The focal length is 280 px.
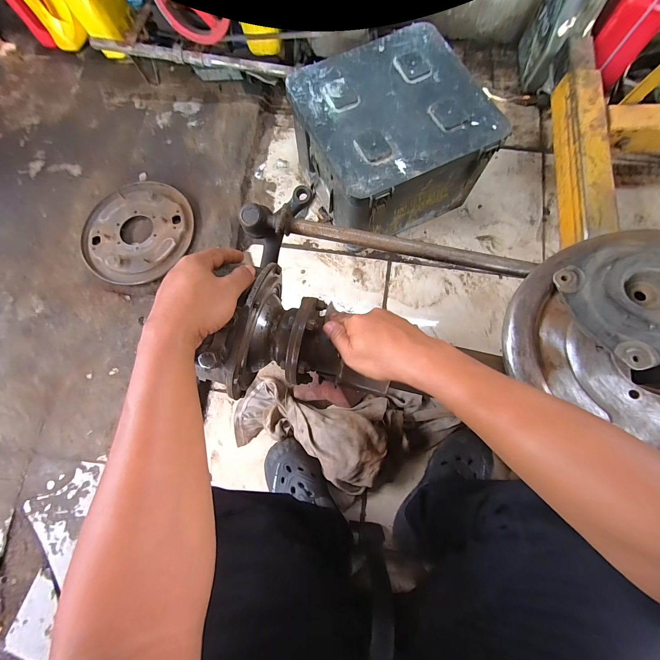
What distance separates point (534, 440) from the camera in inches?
8.47

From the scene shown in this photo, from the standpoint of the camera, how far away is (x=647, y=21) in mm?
638

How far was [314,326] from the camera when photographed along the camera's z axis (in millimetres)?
359

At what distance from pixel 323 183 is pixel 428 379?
2.275ft

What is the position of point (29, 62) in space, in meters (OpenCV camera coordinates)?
(-0.884, -0.787, 0.839)

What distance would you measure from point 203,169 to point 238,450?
0.749 metres

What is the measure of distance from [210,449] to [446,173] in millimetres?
804

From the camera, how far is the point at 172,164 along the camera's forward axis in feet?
2.638

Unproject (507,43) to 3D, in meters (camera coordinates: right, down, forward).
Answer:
(0.533, -0.862, 0.856)

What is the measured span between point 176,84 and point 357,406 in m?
1.068

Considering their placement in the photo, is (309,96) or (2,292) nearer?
(309,96)

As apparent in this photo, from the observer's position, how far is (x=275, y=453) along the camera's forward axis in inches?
23.66

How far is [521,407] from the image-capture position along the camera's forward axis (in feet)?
0.732

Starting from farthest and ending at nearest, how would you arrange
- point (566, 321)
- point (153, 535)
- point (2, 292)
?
point (2, 292) > point (566, 321) > point (153, 535)

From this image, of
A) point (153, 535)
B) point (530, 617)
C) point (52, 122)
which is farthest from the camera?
point (52, 122)

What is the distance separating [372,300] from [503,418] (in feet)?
1.748

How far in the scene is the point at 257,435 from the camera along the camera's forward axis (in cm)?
66.1

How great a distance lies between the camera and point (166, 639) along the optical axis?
0.176 meters

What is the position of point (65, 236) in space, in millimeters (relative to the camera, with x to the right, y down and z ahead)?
(-700, -247, 754)

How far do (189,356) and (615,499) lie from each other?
13.07 inches

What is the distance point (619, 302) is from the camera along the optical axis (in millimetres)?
291

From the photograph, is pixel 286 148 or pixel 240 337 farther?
pixel 286 148

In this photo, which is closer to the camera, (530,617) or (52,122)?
(530,617)
